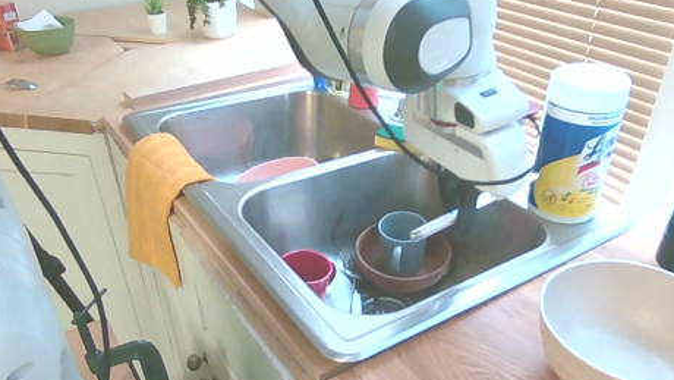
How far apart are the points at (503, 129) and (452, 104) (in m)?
0.06
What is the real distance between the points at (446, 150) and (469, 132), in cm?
7.6
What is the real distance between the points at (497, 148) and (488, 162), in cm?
3.4
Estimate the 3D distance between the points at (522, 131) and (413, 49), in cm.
15.8
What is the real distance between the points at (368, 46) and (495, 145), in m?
0.17
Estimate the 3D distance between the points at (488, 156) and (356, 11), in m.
0.20
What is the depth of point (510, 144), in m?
0.58
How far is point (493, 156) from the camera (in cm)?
60.0
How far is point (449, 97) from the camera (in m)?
0.59
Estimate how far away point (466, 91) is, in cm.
58.8
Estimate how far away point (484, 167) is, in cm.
62.3
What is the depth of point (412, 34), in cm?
49.3
